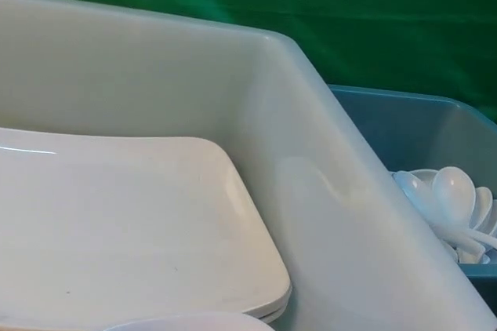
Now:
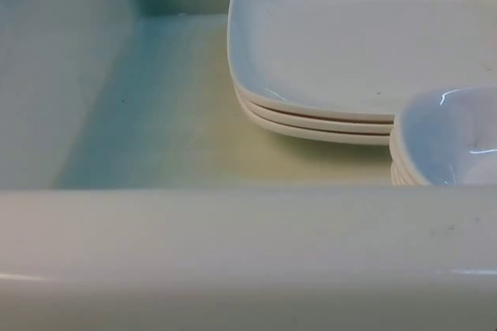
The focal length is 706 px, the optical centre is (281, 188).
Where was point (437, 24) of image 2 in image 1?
[137, 210]
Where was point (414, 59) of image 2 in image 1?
[109, 251]
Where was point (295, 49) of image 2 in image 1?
out of view
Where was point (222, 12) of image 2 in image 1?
out of view
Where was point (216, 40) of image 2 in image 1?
out of view
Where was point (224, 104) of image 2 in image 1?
out of view
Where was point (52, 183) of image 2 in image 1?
out of view
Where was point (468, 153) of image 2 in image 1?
out of view
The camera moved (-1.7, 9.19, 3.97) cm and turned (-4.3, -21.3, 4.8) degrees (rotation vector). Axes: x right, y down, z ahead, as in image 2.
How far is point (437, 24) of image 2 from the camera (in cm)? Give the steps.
In image 1: (137, 210)
Lens distortion: small
With the camera's turn undone = (137, 210) rotated by (4.3, 21.3, -4.8) degrees = (402, 157)
Disparity in y = 157 − 24 = 133 px
Pixels from centre = 157 − 188 = -31 px
Depth = (focal length × move down − pixels from centre × move ahead) ÷ disparity = (706 × 9.19 − (-31) × 3.97) ÷ 133 = (6488.14 − (-123.07)) ÷ 133 = 6611.21 ÷ 133 = 49.7 cm
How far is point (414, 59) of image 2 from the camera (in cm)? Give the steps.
In image 1: (109, 251)
Lens distortion: small
With the camera's turn undone = (109, 251) rotated by (4.3, 21.3, -4.8) degrees = (379, 200)
Disparity in y = 200 − 59 = 141 px
Pixels from centre = 200 − 188 = 12 px
Depth = (focal length × move down − pixels from centre × move ahead) ÷ disparity = (706 × 9.19 − 12 × 3.97) ÷ 141 = (6488.14 − 47.64) ÷ 141 = 6440.5 ÷ 141 = 45.7 cm
